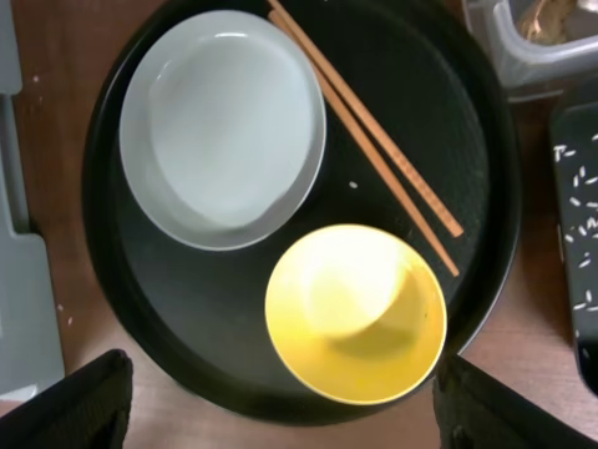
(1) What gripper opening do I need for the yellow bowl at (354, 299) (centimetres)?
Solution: 11.9 centimetres
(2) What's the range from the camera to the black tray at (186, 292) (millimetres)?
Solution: 371 millimetres
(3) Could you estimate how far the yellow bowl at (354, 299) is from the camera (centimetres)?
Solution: 30.8 centimetres
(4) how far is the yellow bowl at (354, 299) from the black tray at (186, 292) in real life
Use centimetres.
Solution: 15.6 centimetres
